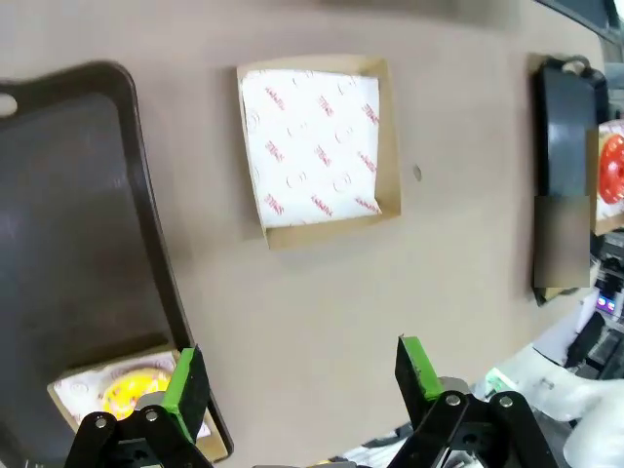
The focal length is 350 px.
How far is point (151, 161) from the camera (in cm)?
25.1
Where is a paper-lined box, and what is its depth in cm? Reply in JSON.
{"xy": [347, 97], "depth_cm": 29.8}
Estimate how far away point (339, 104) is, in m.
0.298
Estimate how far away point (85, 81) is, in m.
0.202
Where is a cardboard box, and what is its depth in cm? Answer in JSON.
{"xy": [280, 238], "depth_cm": 29.5}
